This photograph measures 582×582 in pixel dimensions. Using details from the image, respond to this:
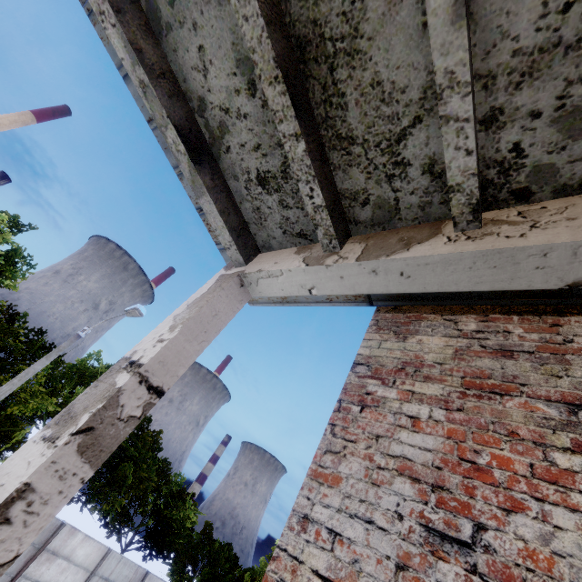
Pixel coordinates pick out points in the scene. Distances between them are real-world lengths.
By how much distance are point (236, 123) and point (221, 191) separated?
23.7 inches

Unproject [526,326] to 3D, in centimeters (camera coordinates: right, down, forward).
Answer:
(168, 25, 207)

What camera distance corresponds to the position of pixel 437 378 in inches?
78.7

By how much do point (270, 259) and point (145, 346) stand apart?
135 cm

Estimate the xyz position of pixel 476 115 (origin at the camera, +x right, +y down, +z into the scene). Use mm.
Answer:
(1156, -1088, 1809)

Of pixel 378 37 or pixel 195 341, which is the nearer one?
pixel 378 37

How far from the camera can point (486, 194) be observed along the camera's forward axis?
2.03m

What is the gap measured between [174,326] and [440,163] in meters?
2.40

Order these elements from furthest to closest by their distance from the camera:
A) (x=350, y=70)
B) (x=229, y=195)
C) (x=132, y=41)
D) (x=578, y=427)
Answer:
(x=229, y=195), (x=132, y=41), (x=350, y=70), (x=578, y=427)

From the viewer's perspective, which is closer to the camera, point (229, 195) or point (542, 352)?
point (542, 352)

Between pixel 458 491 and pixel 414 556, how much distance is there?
370 millimetres

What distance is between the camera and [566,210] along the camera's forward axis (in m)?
1.73

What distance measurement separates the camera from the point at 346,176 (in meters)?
2.35

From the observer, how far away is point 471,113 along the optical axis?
1.59 meters

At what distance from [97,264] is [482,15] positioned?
89.8 metres

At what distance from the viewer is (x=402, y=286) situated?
7.00 feet

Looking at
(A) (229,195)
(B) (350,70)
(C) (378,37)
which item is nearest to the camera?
(C) (378,37)

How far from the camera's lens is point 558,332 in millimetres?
1941

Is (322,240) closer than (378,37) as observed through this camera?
No

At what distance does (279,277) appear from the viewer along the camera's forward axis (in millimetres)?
2689

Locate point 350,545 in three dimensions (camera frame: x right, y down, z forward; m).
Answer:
(0.29, 1.26, 1.44)

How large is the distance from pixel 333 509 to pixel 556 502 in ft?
3.37

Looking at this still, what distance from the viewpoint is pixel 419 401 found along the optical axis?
1913 mm
